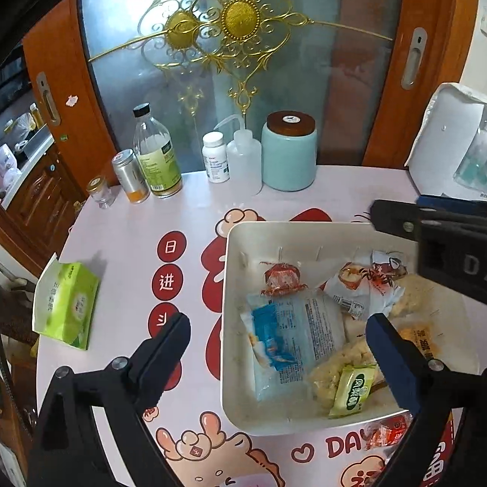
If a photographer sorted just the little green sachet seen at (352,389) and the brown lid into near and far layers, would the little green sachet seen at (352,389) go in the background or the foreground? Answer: the foreground
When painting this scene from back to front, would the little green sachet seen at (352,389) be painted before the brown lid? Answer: no
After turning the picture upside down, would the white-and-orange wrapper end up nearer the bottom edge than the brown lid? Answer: no
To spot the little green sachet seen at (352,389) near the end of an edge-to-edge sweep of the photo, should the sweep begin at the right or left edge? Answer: left
